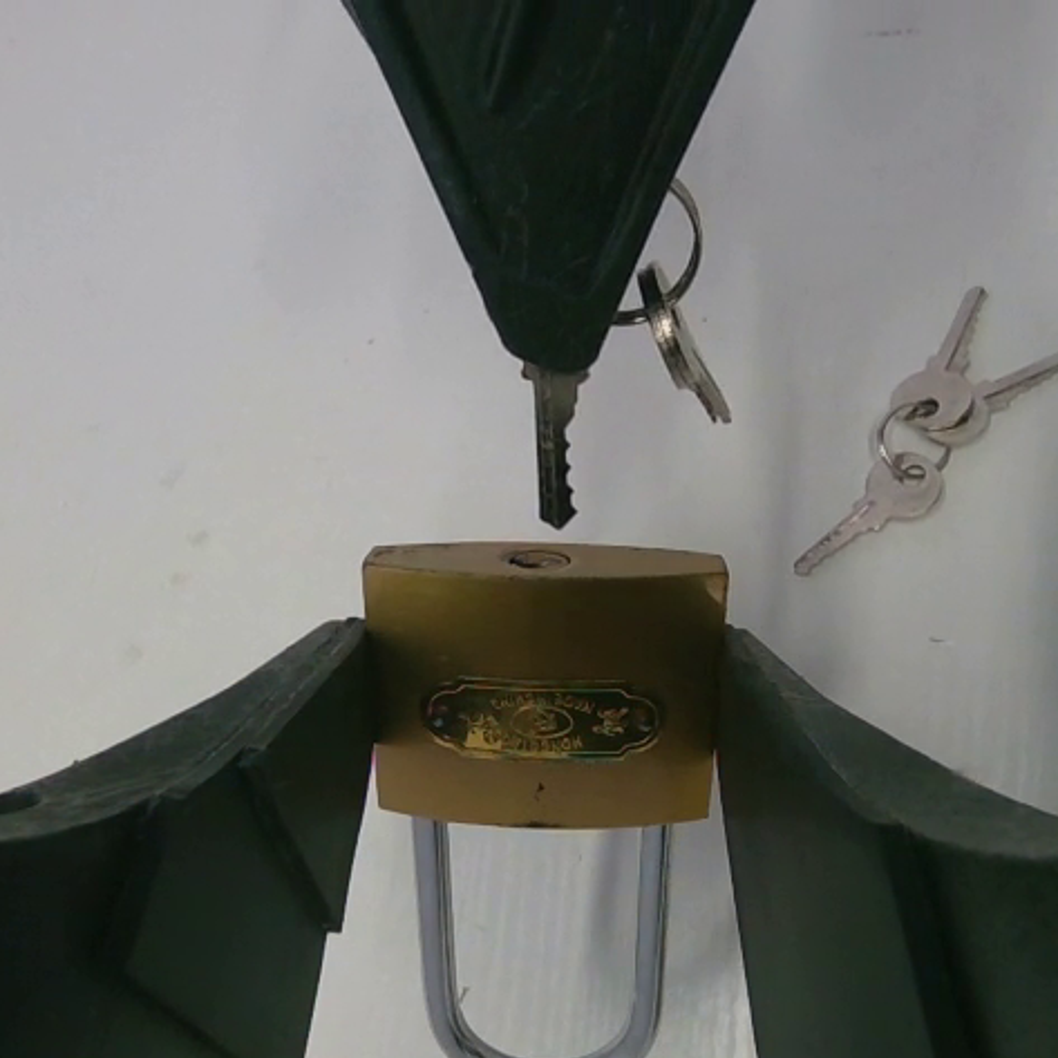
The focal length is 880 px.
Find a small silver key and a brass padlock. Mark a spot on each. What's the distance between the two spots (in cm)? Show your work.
Small silver key: at (938, 397), depth ≈ 22.6 cm
Brass padlock: at (546, 676), depth ≈ 13.4 cm
Offset in the image plane ≈ 11.5 cm
Depth offset = 22.6 − 13.4 = 9.2 cm
Straight-line distance = √(offset in the image plane² + depth offset²) = √(11.5² + 9.2²) = 14.7 cm
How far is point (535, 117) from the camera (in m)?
0.11
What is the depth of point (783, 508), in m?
0.24
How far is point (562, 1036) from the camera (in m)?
0.22
